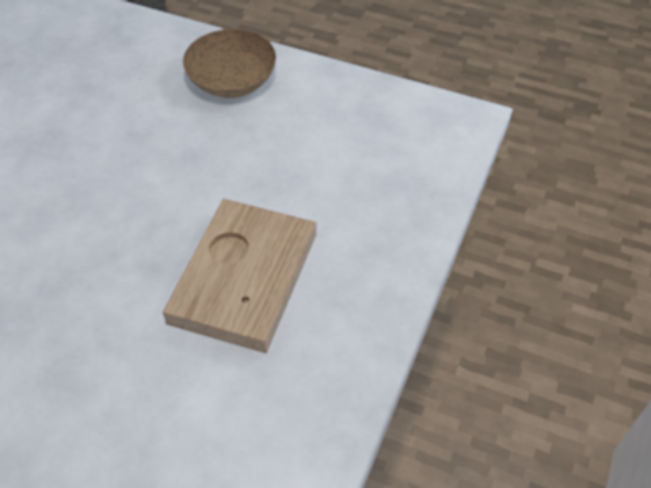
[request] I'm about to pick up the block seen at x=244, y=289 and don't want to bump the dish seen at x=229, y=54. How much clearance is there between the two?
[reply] 0.155 m
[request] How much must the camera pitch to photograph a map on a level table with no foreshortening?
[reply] 37°
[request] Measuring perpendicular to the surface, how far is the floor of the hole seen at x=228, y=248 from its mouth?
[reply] 0.009 m
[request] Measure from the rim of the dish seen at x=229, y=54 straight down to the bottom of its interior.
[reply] 0.023 m
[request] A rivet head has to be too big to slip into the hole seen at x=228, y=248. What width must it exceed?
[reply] 0.040 m
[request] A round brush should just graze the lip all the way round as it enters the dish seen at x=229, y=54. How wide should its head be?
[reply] 0.108 m
